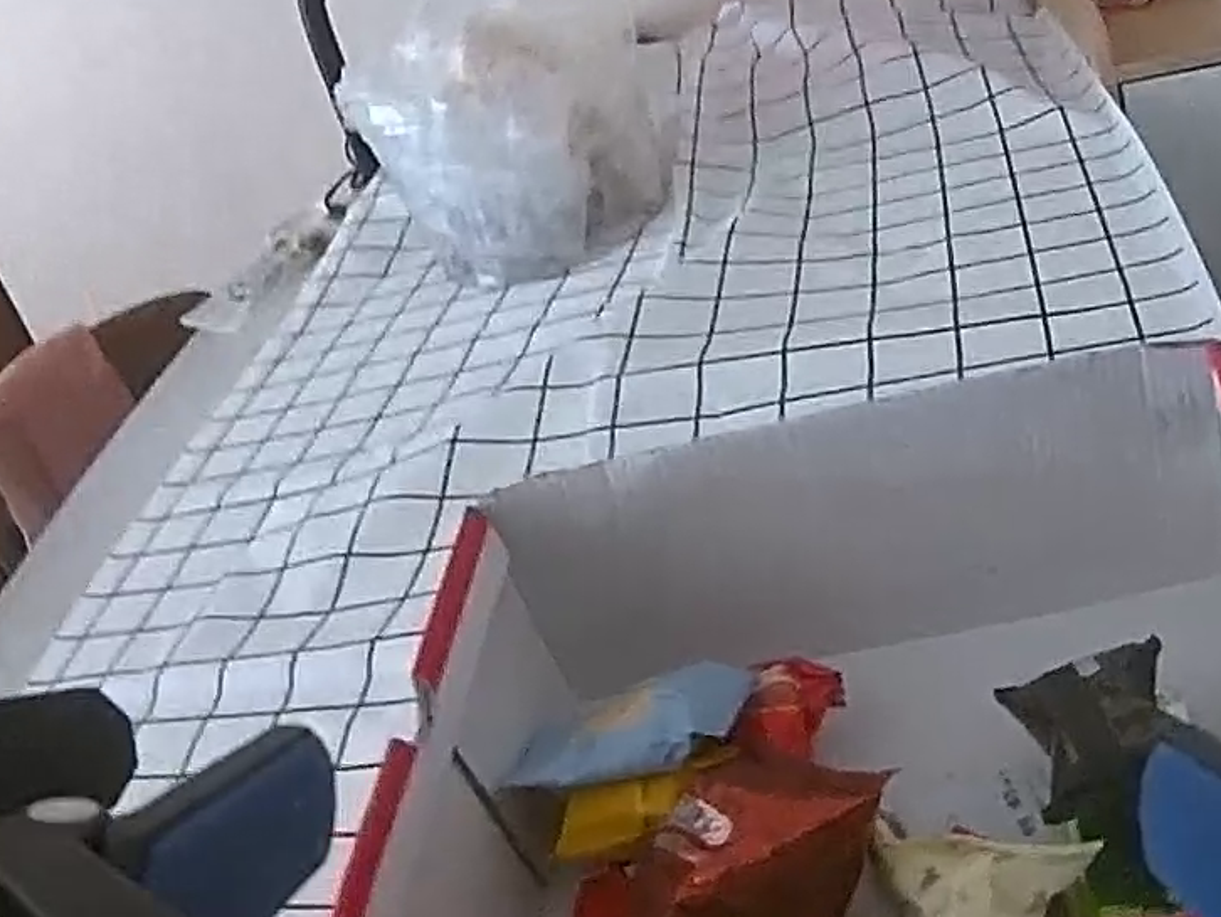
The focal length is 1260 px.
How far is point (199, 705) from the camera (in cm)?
59.6
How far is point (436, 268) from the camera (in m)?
0.989
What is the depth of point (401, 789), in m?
0.360
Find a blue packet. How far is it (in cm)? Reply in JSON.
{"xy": [646, 726], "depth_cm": 41.1}
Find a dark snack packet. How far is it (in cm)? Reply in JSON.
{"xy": [749, 870], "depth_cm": 33.7}
